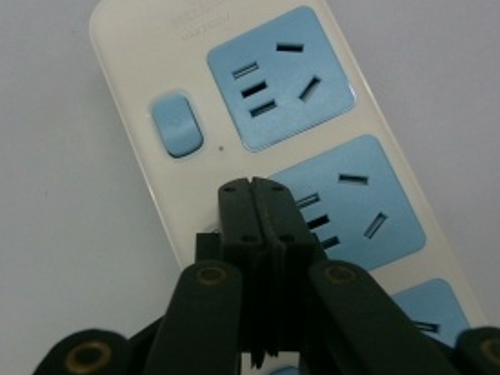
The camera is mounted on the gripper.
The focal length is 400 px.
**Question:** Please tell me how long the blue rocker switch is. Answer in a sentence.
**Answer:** Taking its longest dimension, the blue rocker switch measures about 1.8 centimeters.

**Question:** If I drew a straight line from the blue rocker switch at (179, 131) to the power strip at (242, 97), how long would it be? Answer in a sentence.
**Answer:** Measured point to point, the blue rocker switch at (179, 131) and the power strip at (242, 97) are 2.1 centimeters apart.

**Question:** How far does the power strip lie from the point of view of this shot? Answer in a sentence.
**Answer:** Measured from the camera, the power strip is 11.4 centimeters away.

